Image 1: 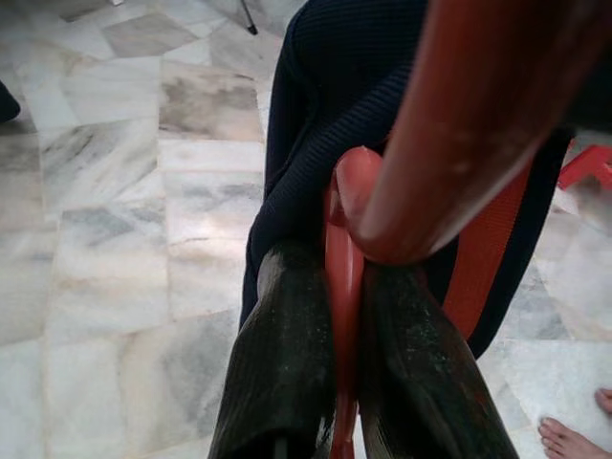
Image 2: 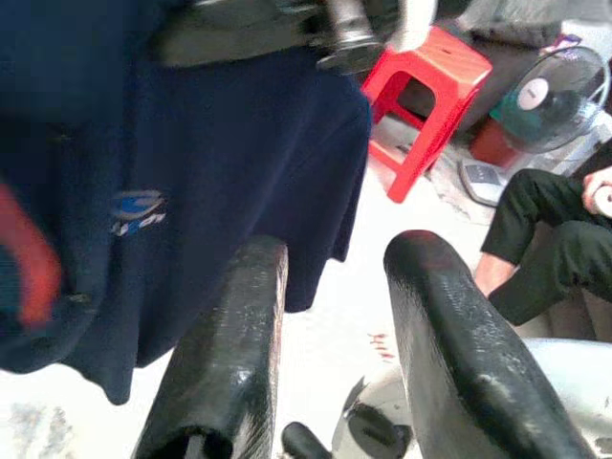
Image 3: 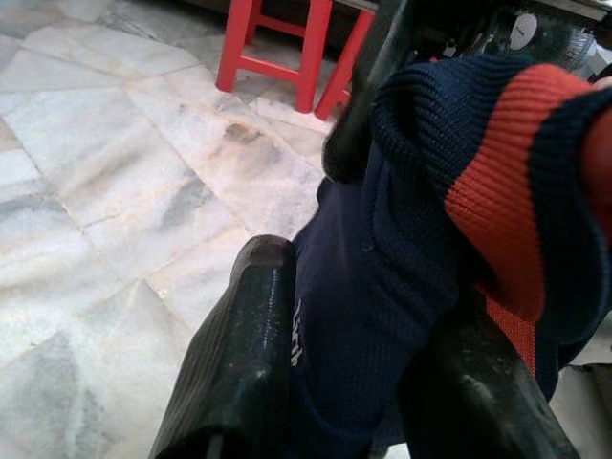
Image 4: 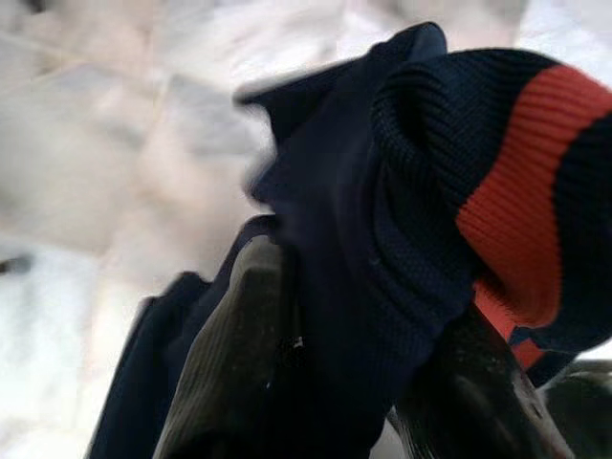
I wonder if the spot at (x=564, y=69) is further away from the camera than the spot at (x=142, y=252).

nope

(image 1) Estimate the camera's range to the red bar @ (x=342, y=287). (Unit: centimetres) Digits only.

7.0

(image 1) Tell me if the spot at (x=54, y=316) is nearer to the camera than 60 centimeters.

nope

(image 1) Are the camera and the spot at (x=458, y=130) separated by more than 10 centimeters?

nope

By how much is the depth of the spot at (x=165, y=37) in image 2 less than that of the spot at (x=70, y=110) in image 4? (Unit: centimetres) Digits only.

52.4

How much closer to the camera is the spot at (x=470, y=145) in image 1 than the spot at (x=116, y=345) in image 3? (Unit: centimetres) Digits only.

68.3

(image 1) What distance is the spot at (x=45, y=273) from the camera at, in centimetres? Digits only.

90.6

